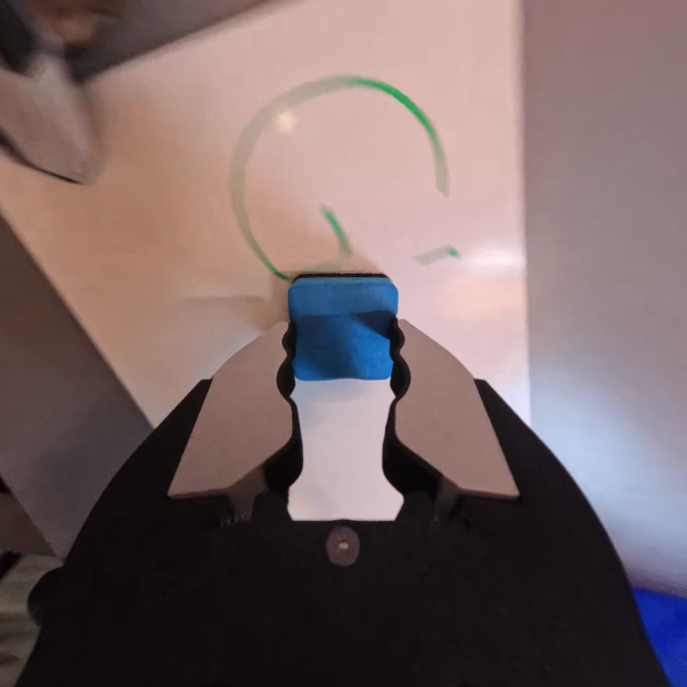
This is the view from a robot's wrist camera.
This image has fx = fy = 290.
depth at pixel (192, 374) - 16.7 cm
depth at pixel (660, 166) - 13.2 cm
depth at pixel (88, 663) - 3.8 cm
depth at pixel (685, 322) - 16.4 cm
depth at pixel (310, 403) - 17.8 cm
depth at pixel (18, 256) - 13.9 cm
